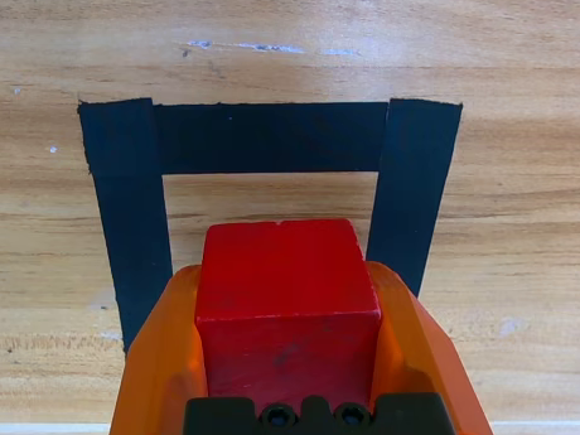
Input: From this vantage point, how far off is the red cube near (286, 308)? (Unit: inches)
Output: 4.3
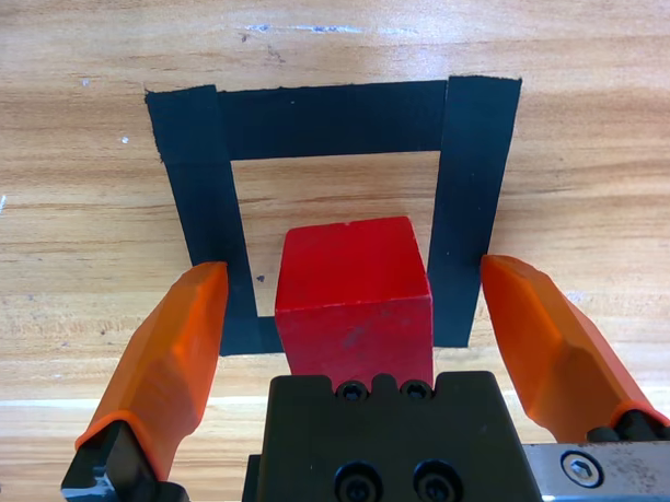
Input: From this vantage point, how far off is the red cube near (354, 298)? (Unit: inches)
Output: 4.3
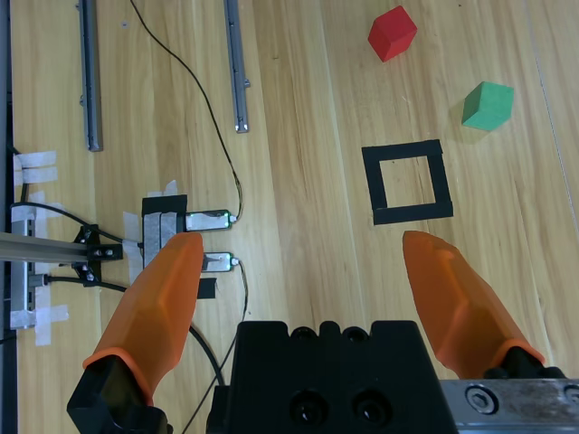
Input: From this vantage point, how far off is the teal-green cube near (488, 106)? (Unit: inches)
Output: 16.6
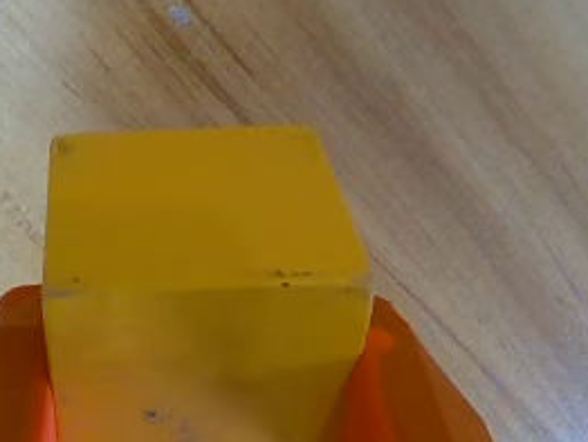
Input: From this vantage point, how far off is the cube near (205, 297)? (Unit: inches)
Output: 4.3
